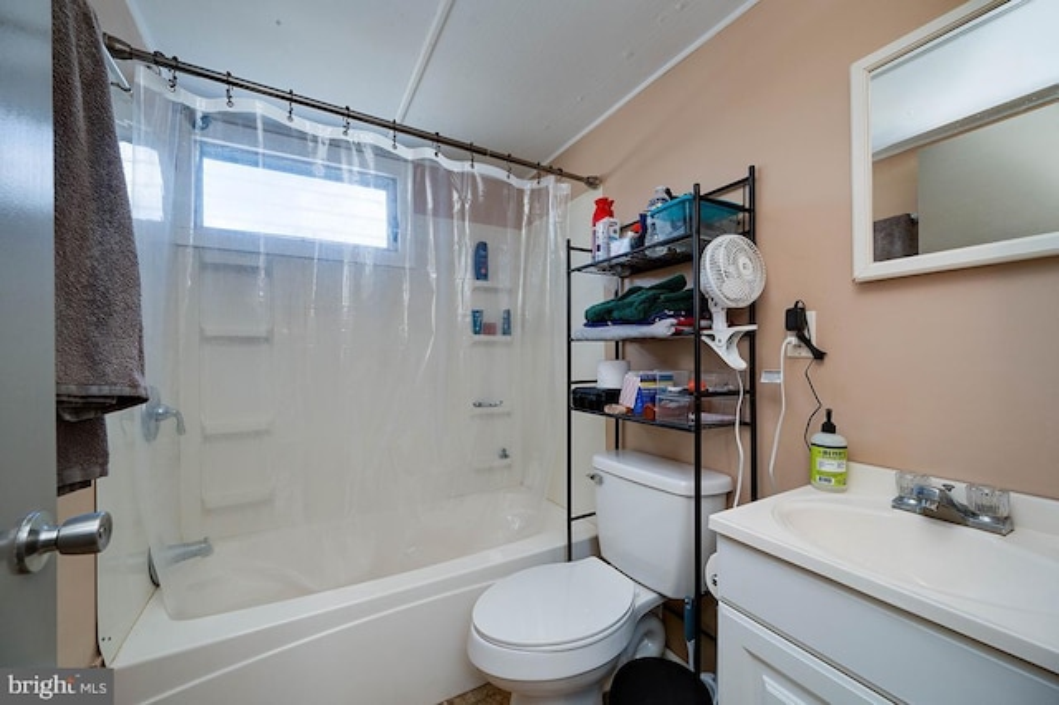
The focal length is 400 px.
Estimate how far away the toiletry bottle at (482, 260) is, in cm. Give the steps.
Edge pixels: (480, 241), (481, 281)
Actual span ≈ 19.5 cm
Span in the image = √((481 − 480)² + (281 − 241)²) = 40 px
Distance = focal length × actual span / span in the image = 400 × 19.5 / 40 = 195.0 cm
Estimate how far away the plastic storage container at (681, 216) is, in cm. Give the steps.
Edge pixels: (646, 220), (741, 223)
Actual span ≈ 30.0 cm
Span in the image = √((741 − 646)² + (223 − 220)²) = 95 px
Distance = focal length × actual span / span in the image = 400 × 30.0 / 95 = 126.3 cm
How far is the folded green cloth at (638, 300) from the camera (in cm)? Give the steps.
Edge pixels: (583, 316), (692, 292)
Actual span ≈ 37.6 cm
Span in the image = √((692 − 583)² + (316 − 292)²) = 112 px
Distance = focal length × actual span / span in the image = 400 × 37.6 / 112 = 134.3 cm
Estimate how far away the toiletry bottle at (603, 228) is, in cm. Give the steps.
Edge pixels: (605, 196), (605, 258)
Actual span ≈ 25.2 cm
Span in the image = 258 − 196 = 62 px
Distance = focal length × actual span / span in the image = 400 × 25.2 / 62 = 162.6 cm
